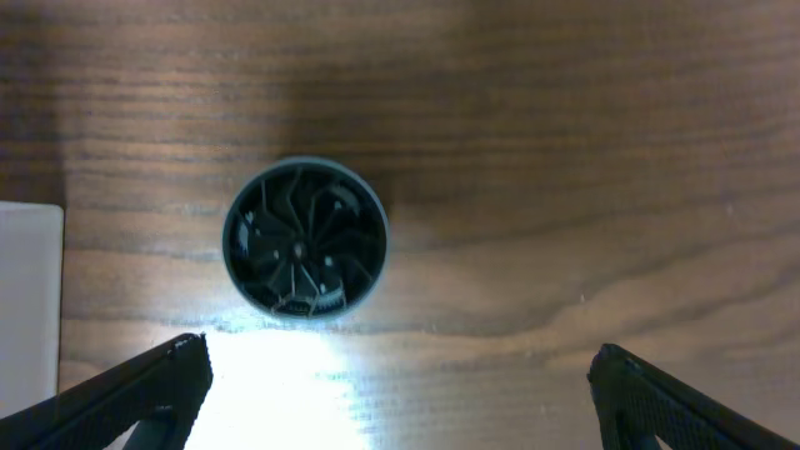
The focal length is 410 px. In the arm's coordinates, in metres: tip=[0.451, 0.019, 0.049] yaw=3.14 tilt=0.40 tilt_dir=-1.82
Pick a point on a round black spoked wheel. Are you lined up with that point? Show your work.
Round black spoked wheel: pixel (306, 223)
Going straight down, the gripper lands at: (380, 309)
Offset right in the image ≈ -0.024 m
Offset up in the image ≈ 0.033 m
Image right, in the arm's axes = (cos(yaw), sin(yaw)) = (cos(3.14), sin(3.14)) = (-1.000, 0.002)
Image up, in the arm's axes = (-sin(yaw), cos(yaw)) = (-0.002, -1.000)
Move = offset right × image right + offset up × image up = -0.024 × (-1.000, 0.002) + 0.033 × (-0.002, -1.000) = (0.024, -0.033) m
Target = tip + move = (0.451, 0.019) + (0.024, -0.033) = (0.475, -0.014) m
Distance to move = √(0.024² + (-0.033)²) = 0.041 m
Lined up (within 0.02 m)? 0.041 ≥ 0.02, so no
